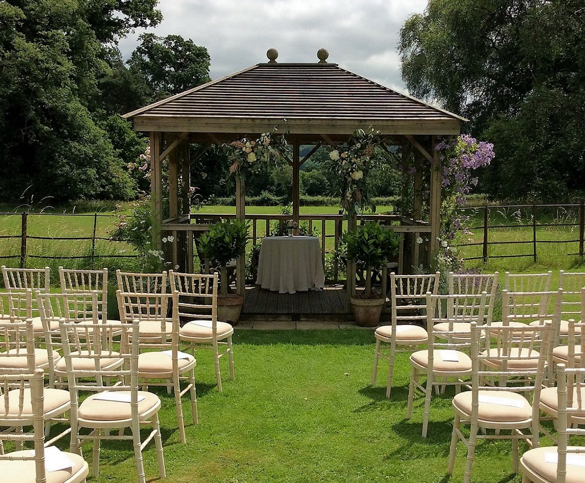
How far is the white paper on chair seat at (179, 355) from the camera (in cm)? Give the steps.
Opposite edges: (162, 351), (193, 357)
Physical span: about 26.5 cm
Span in pixels = sqrt((193 - 162)^2 + (357 - 351)^2) = 32 px
Focal length: about 560 px
Depth = focal length * physical span / span in pixels = 560 * 26.5 / 32 = 463.8 cm
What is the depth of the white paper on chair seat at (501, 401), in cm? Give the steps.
Opposite edges: (478, 398), (524, 404)
Physical span: about 29.8 cm
Span in pixels = sqrt((524 - 478)^2 + (404 - 398)^2) = 46 px
Depth = focal length * physical span / span in pixels = 560 * 29.8 / 46 = 362.8 cm
